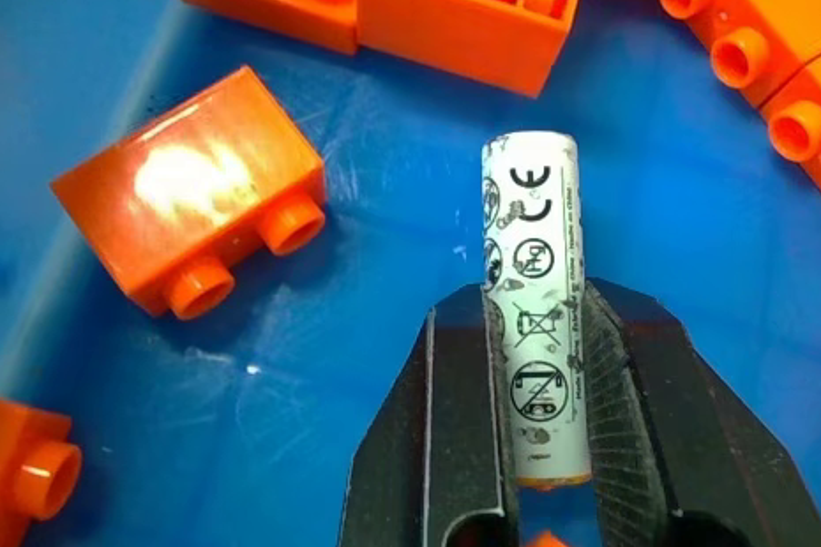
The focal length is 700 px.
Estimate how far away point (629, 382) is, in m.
0.073
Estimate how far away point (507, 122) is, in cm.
11.8
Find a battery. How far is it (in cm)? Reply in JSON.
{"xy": [532, 302], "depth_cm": 9.6}
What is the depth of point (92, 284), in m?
0.101
